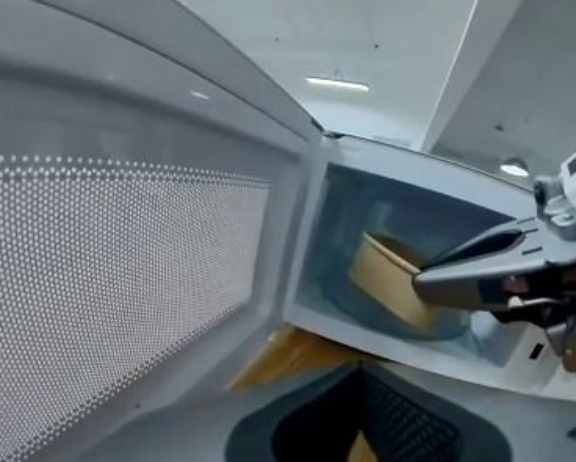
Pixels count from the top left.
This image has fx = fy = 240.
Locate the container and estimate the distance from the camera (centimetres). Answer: <385, 277>, 19cm
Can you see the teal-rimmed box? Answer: Nope
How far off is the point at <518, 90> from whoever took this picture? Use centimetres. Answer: 216cm
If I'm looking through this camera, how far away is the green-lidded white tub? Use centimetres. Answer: I can't spot any green-lidded white tub.
